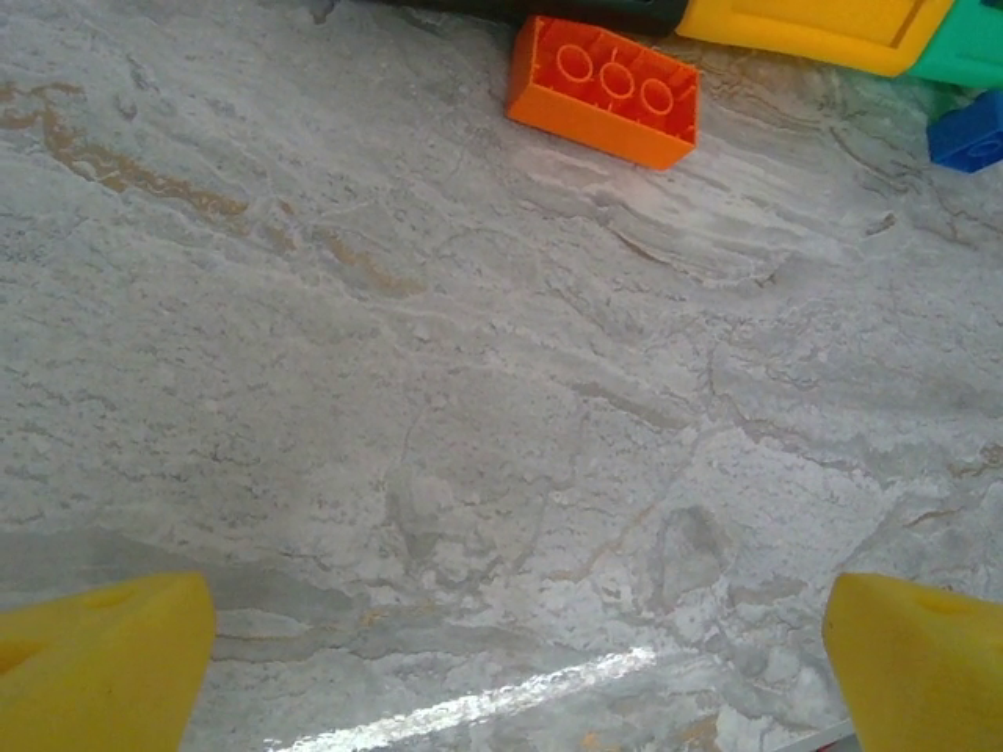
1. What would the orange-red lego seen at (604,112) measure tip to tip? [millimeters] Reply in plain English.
Roughly 68 millimetres.
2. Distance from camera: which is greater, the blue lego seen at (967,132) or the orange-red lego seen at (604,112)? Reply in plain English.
That would be the blue lego.
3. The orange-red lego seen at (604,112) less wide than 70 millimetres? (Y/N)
Y
